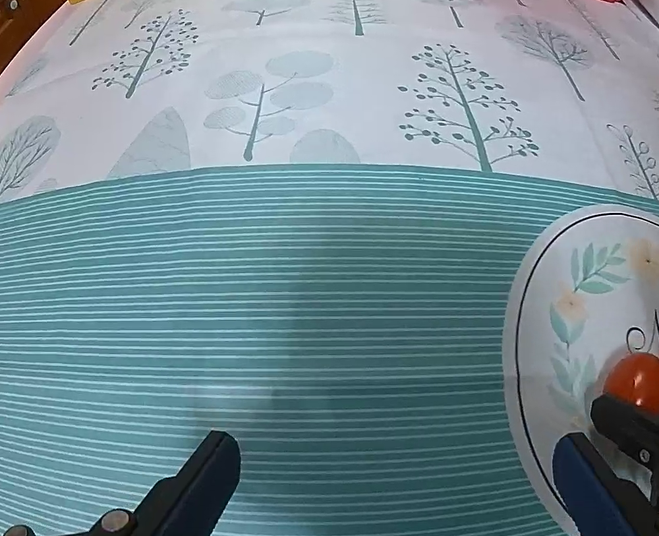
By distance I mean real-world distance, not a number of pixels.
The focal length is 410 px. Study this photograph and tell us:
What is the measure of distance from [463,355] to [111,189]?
200 mm

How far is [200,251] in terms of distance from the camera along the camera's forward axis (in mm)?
181

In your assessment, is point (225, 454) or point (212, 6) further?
point (212, 6)

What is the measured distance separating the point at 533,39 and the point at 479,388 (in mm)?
294

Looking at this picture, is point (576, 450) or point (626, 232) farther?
point (626, 232)

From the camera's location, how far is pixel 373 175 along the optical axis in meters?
0.198

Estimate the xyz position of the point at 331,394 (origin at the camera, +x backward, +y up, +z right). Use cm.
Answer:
(-15.1, -4.9, 0.0)

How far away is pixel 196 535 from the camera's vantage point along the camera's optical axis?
7.8 cm

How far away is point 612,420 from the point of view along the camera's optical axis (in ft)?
0.396

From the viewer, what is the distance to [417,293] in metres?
0.170

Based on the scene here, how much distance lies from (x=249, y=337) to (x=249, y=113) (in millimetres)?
132

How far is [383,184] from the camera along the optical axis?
0.642 feet

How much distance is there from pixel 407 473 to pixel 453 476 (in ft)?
0.060

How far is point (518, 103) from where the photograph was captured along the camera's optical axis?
0.229 meters

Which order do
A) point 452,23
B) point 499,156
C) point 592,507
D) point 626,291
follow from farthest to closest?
point 452,23, point 499,156, point 626,291, point 592,507

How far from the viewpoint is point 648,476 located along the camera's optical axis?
0.126 m

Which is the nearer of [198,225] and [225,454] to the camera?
[225,454]

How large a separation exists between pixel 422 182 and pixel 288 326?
0.096 m

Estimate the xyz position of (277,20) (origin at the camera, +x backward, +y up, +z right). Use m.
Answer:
(-0.272, 0.193, -0.047)

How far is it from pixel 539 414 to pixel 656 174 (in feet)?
0.657

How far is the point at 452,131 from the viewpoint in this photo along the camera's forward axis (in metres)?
0.213

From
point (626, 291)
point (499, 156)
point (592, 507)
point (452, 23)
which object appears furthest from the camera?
point (452, 23)

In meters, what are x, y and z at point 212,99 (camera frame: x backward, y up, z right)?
(-0.228, 0.104, -0.074)
